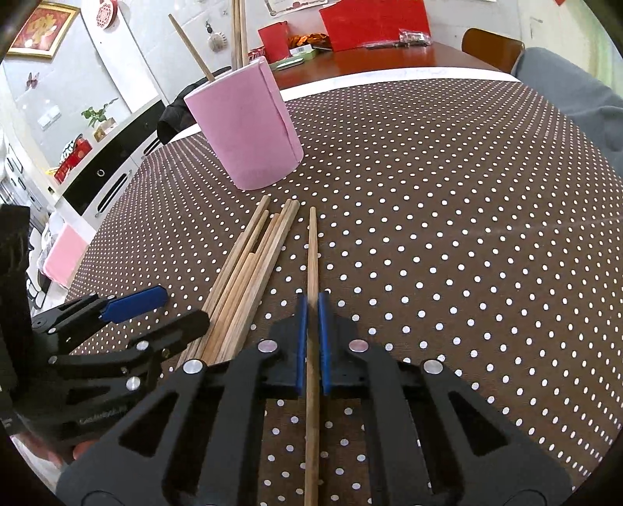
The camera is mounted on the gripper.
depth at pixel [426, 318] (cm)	11
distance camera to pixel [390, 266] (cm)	13
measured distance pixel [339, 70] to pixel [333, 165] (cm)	41
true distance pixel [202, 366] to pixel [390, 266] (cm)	11
